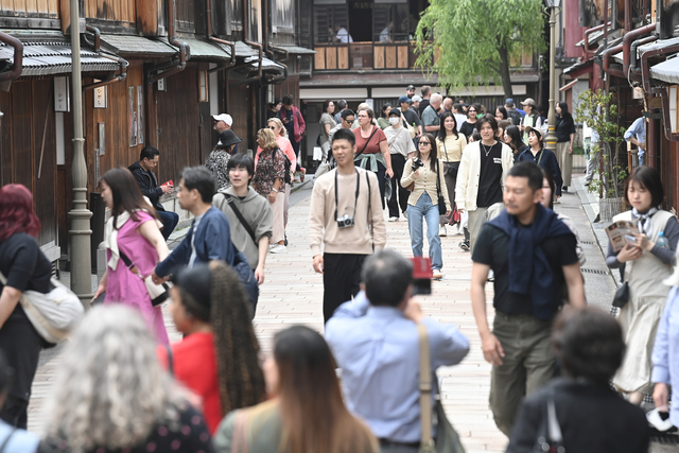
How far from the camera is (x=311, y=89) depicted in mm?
72187

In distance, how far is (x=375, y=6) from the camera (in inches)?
2869

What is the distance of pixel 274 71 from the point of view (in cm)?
4975

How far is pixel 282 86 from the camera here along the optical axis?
59.9m

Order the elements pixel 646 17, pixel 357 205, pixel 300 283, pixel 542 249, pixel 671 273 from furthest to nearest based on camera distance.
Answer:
pixel 646 17 > pixel 300 283 > pixel 357 205 > pixel 671 273 > pixel 542 249

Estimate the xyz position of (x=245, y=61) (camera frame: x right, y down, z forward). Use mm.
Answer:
(-2087, -3678, 44000)

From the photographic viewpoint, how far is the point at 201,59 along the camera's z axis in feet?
123

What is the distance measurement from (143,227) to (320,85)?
5814cm

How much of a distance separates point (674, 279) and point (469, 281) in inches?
529

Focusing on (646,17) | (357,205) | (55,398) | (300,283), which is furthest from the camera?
(646,17)

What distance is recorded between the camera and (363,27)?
7369 centimetres

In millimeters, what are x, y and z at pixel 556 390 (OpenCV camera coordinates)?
(697, 528, 6359)

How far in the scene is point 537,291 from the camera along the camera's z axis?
10.4 metres

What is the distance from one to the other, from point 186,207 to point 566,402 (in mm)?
6833

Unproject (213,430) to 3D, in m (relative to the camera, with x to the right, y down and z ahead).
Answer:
(-0.48, 0.77, 7.51)

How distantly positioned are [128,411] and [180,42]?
27.3 meters

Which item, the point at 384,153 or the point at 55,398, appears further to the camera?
the point at 384,153

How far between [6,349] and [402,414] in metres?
3.68

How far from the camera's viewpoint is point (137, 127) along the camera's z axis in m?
31.9

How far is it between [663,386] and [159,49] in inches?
810

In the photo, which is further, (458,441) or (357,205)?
(357,205)

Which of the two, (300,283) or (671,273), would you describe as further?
(300,283)

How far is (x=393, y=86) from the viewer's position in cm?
7144
